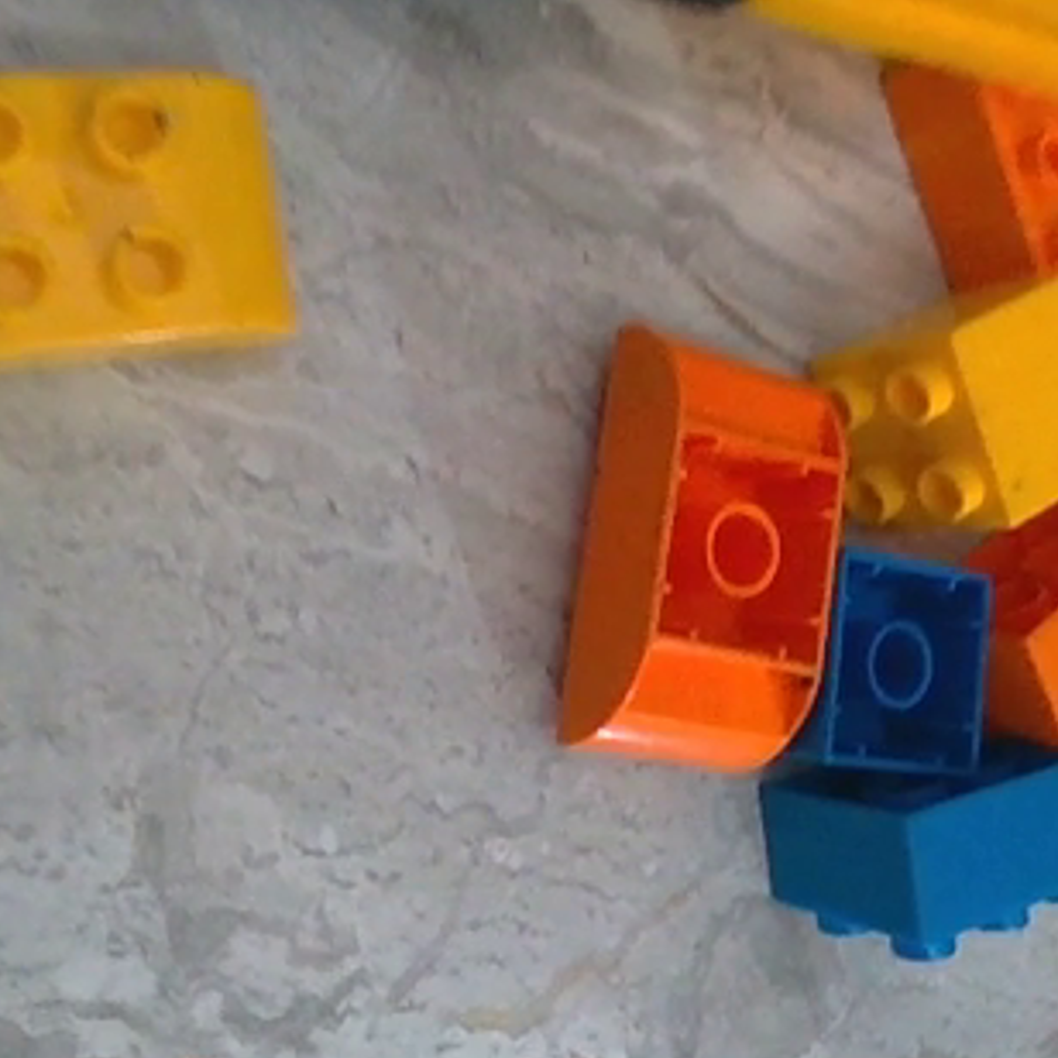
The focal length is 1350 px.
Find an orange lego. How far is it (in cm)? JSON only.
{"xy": [723, 455], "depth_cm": 19.2}
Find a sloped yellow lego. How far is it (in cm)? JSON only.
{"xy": [12, 221], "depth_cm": 15.1}
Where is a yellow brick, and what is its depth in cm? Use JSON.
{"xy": [1004, 396], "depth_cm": 20.4}
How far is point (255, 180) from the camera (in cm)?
16.9
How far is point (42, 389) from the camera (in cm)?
17.0
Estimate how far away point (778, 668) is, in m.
0.191
